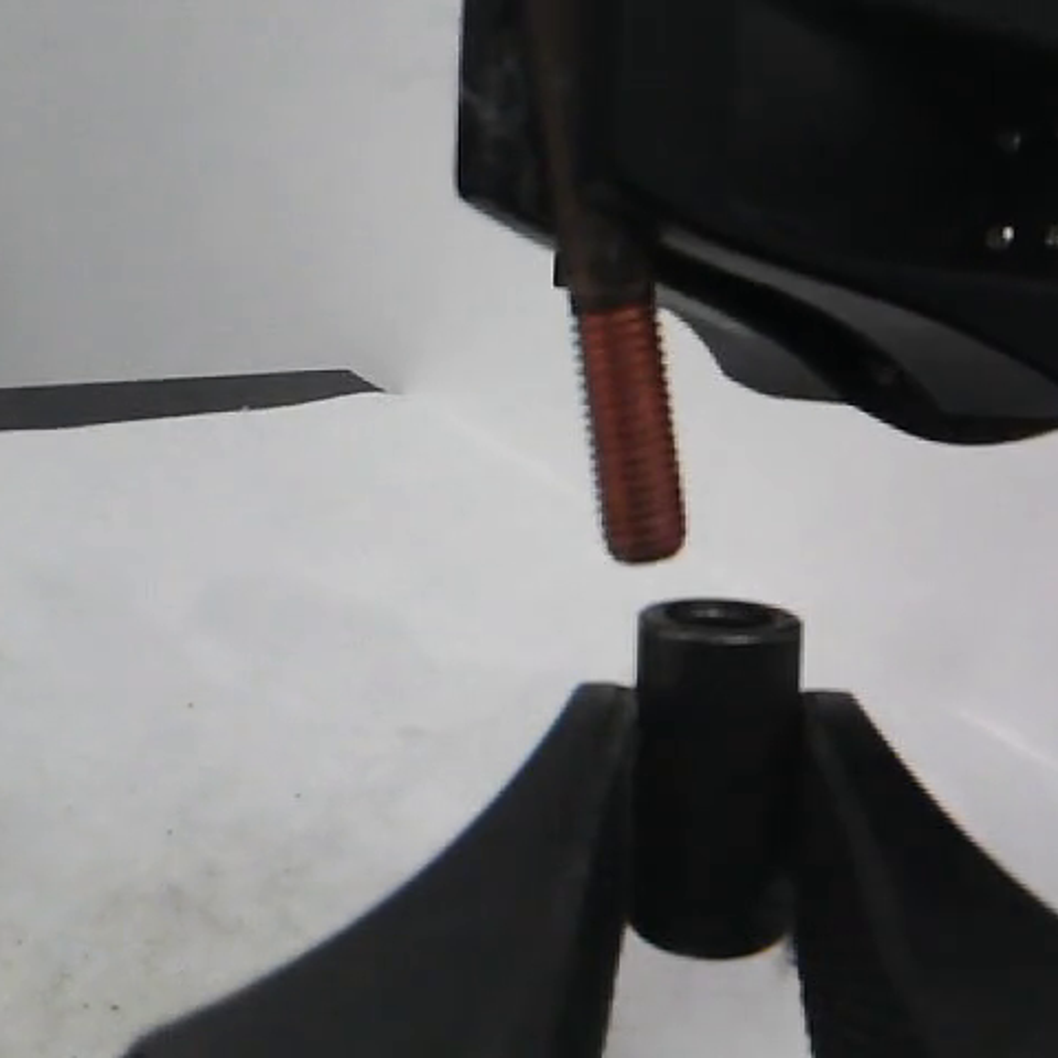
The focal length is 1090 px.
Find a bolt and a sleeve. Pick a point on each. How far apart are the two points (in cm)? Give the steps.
Bolt: at (629, 419), depth ~ 11.0 cm
Sleeve: at (719, 660), depth ~ 10.7 cm
Offset across the image ~ 2.5 cm
Depth offset = 11.0 - 10.7 = 0.3 cm
Straight-line distance = sqrt(offset across the image**2 + depth offset**2) = sqrt(2.5**2 + 0.3**2) = 2.5 cm
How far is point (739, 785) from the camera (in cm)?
10.7
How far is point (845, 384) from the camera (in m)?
0.154
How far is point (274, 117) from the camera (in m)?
0.844
